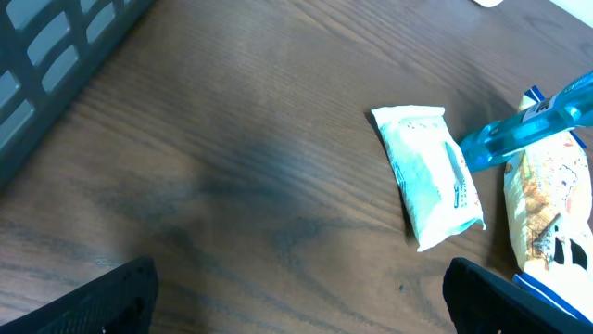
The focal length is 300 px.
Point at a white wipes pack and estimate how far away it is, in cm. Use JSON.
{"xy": [427, 160], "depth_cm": 23.9}
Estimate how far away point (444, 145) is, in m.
0.251
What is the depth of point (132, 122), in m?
0.193
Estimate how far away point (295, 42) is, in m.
0.272
